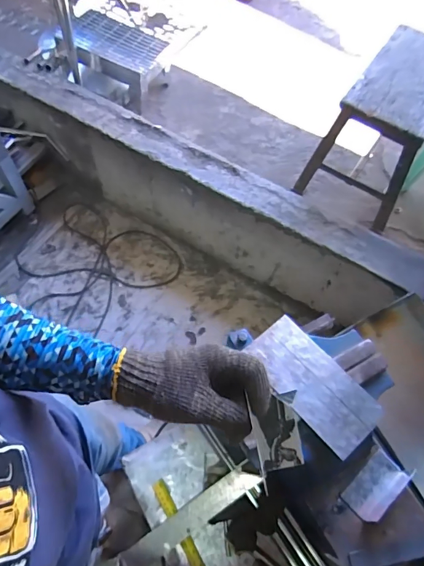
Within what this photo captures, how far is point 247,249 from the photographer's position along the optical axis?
1.433 metres

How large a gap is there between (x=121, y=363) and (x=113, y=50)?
1482 mm

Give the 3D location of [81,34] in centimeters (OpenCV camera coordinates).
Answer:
(-47.3, -89.1, 153.1)

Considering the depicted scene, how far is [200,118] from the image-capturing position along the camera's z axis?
62.20 inches

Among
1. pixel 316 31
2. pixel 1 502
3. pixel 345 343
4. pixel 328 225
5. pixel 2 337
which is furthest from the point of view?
pixel 316 31

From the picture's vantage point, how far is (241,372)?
0.376 meters

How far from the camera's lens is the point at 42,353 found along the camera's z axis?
360 mm

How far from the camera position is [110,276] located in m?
1.524

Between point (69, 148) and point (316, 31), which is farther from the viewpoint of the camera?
point (316, 31)

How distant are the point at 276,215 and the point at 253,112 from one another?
21.98 inches

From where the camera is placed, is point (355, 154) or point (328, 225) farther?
point (355, 154)

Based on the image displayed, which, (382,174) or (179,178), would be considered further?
(382,174)

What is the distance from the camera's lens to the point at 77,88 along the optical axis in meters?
1.490

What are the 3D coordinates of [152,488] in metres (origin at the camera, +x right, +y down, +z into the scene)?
(-0.112, 0.387, 0.726)

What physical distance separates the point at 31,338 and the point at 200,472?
51.5 centimetres

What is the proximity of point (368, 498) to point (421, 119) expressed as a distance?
3.111 ft

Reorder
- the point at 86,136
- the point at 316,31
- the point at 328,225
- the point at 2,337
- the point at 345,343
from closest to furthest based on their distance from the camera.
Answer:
1. the point at 2,337
2. the point at 345,343
3. the point at 328,225
4. the point at 86,136
5. the point at 316,31

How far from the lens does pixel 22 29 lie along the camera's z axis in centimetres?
168.4

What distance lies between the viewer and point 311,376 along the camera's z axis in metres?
0.592

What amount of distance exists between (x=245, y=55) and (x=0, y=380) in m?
1.926

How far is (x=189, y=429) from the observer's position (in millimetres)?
786

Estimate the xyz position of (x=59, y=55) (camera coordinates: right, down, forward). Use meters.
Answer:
(-0.556, -0.824, 1.540)

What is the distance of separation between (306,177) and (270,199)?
18.6cm
